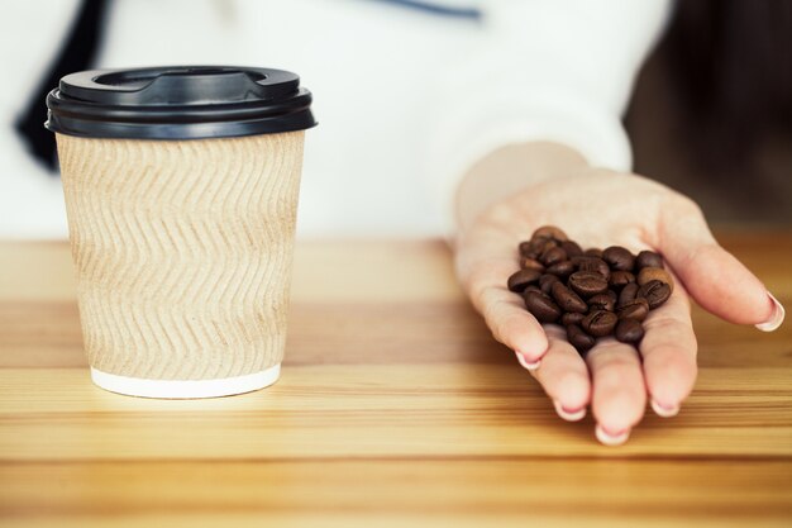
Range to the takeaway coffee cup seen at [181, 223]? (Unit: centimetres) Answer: 52.3 centimetres
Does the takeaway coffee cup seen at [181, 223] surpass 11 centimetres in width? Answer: no
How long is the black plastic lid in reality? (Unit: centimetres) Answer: 8.7 centimetres
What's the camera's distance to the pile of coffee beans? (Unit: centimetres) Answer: 55.3 centimetres
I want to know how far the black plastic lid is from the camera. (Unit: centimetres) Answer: 50.7 centimetres
